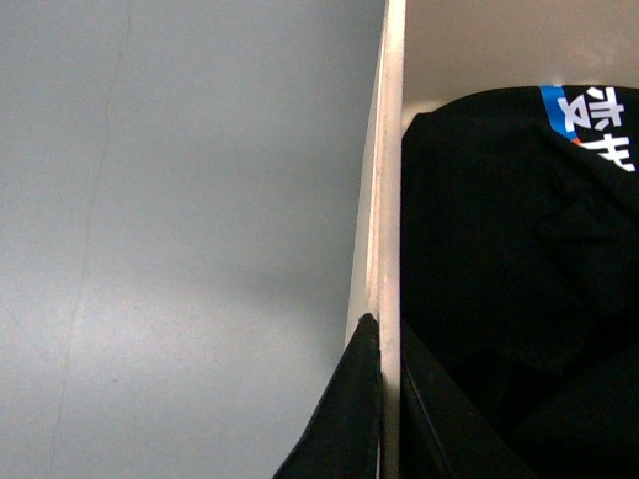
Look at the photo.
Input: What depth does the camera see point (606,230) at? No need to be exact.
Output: It's about 26 centimeters away.
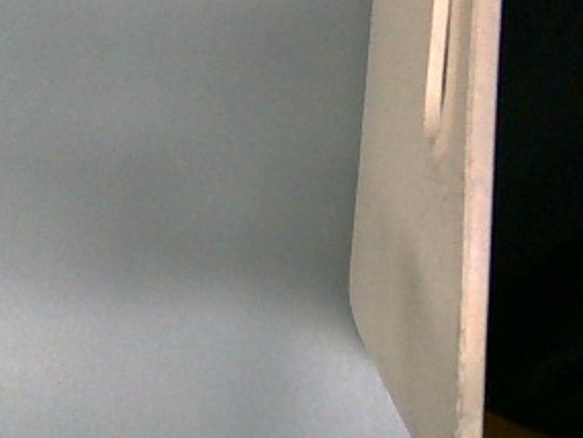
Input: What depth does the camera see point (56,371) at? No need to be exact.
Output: It's about 32 centimeters away.
